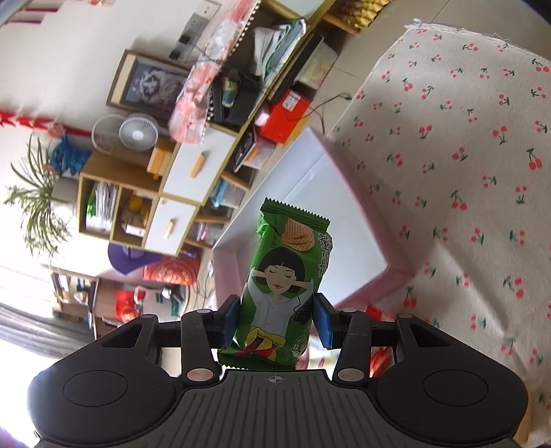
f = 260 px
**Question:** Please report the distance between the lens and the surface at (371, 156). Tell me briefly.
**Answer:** Roughly 24.2 centimeters.

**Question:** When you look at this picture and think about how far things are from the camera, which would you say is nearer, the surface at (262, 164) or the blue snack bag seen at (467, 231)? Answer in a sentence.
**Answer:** There isn't a blue snack bag in this view.

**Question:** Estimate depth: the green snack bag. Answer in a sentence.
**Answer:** That's 12.0 centimeters.

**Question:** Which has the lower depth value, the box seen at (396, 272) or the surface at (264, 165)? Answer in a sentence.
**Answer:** The box seen at (396, 272) is in front.

